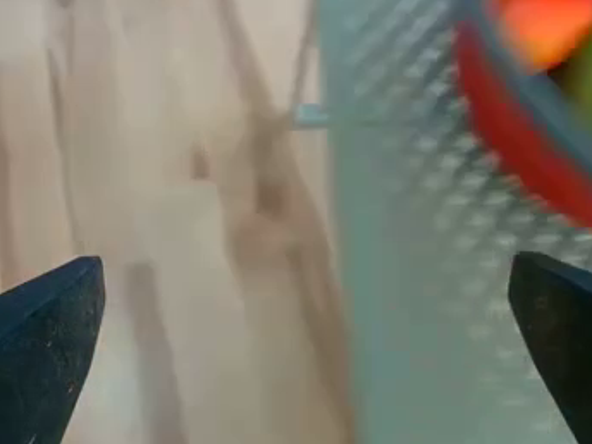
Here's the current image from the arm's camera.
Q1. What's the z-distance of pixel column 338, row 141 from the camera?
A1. Close to 21.5 centimetres.

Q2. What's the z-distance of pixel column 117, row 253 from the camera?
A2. Close to 32.6 centimetres.

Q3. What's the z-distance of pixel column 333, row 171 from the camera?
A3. Close to 21.8 centimetres.

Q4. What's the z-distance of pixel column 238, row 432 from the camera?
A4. Close to 30.7 centimetres.

